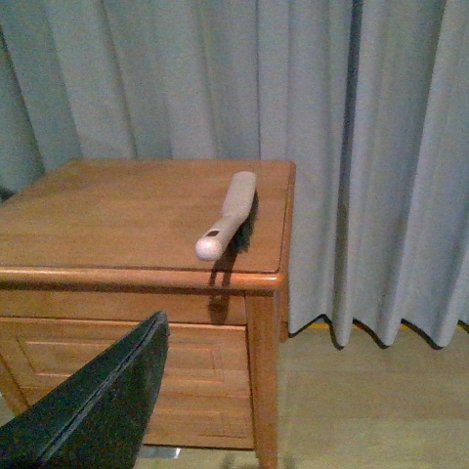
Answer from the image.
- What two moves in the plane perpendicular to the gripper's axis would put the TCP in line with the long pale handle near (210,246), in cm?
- Left: 8.6 cm / down: 12.2 cm.
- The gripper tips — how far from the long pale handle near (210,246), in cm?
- 28.3 cm.
